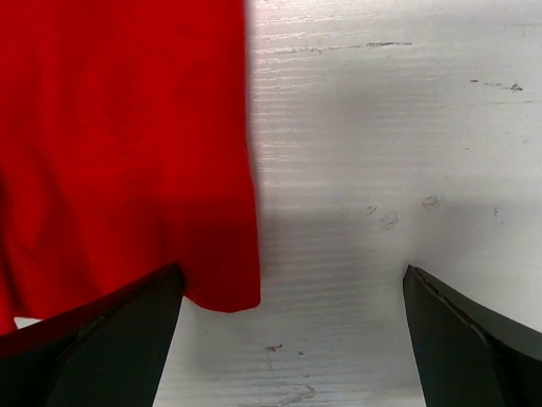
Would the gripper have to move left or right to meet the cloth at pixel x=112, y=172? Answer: The cloth at pixel x=112, y=172? left.
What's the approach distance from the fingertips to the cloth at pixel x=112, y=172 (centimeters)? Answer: Around 1.5 centimeters forward.
